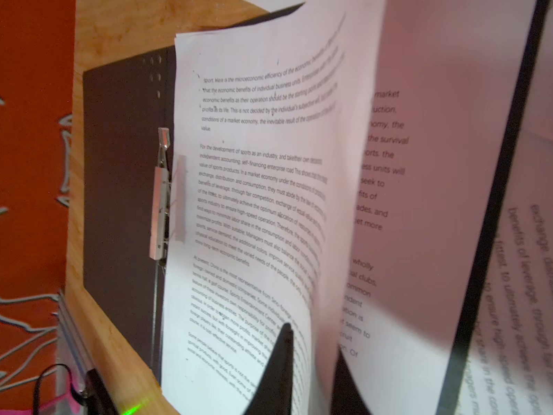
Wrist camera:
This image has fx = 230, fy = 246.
The mid sheet at (275, 82) — left of the gripper or not?
Yes.
Does pointing the jaws straight at the mid sheet at (275, 82) require an upward or a downward shift in the gripper camera image?
Up.
Along the approach vector, what's the offset from the TCP to the mid sheet at (275, 82), in centimeters? Round it. Write numbers in words.
Ten centimetres.
